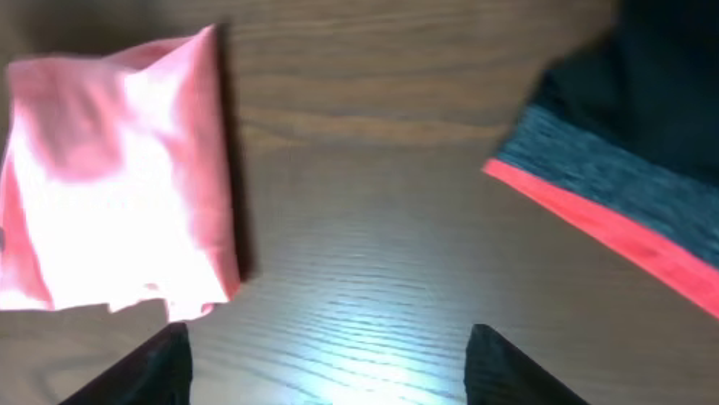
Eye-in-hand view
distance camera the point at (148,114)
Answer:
315 millimeters
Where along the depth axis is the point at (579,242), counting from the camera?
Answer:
282 millimeters
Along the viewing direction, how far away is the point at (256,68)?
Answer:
339 millimeters
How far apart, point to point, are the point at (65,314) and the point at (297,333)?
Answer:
229 millimeters
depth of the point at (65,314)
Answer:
406 millimeters
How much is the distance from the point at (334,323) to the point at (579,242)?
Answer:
164 millimeters
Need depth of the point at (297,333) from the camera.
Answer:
338 millimeters
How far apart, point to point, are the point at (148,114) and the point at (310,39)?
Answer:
125 millimeters
